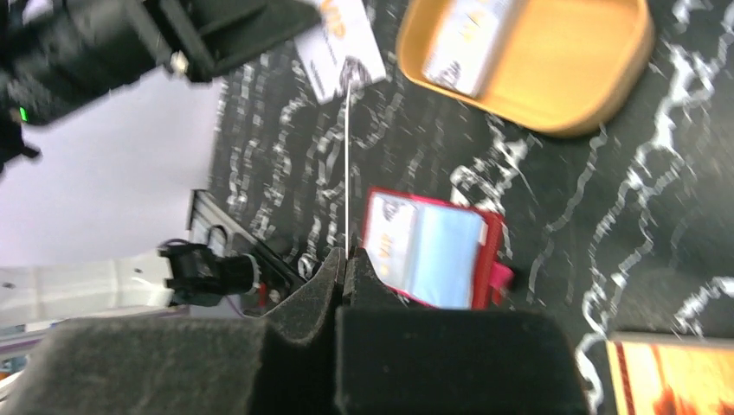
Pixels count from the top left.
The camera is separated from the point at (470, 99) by 0.320 m.
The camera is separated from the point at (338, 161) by 0.475 m.
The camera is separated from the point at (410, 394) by 0.029 m.
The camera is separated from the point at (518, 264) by 0.308 m.
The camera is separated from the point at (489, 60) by 0.301 m.
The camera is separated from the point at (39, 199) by 0.635 m.
